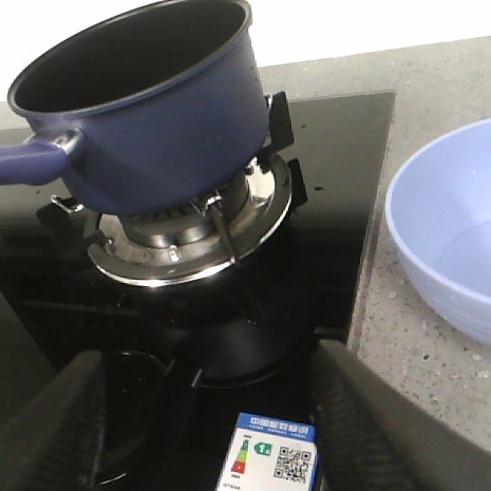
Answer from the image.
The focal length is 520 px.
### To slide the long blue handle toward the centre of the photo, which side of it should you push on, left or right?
Left

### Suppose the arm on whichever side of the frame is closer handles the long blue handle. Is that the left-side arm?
Yes

